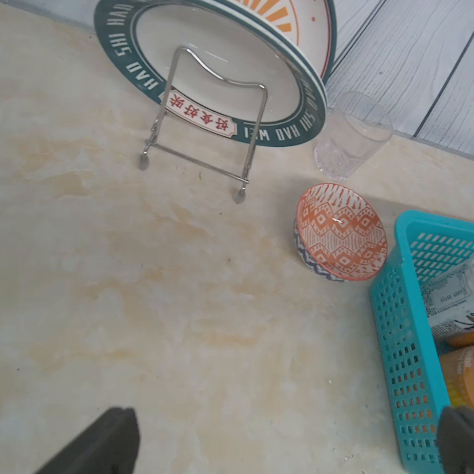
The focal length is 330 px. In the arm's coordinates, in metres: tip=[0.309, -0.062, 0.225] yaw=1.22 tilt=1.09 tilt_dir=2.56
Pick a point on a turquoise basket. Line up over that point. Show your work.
Turquoise basket: pixel (402, 341)
Going straight down, the gripper lands at: (172, 440)
Gap right in the image ≈ 0.199 m
Gap up in the image ≈ 0.077 m
Image right, in the arm's axes = (cos(yaw), sin(yaw)) = (cos(1.22), sin(1.22)) = (0.344, 0.939)
Image up, in the arm's axes = (-sin(yaw), cos(yaw)) = (-0.939, 0.344)
Move = gap right × image right + gap up × image up = 0.199 × (0.344, 0.939) + 0.077 × (-0.939, 0.344) = (-0.004, 0.213) m
Goal = tip + move = (0.309, -0.062) + (-0.004, 0.213) = (0.305, 0.151) m
Length of the move = √((-0.004)² + 0.213²) = 0.213 m
Lined up before moving (within 0.02 m)? 0.213 ≥ 0.02, so no
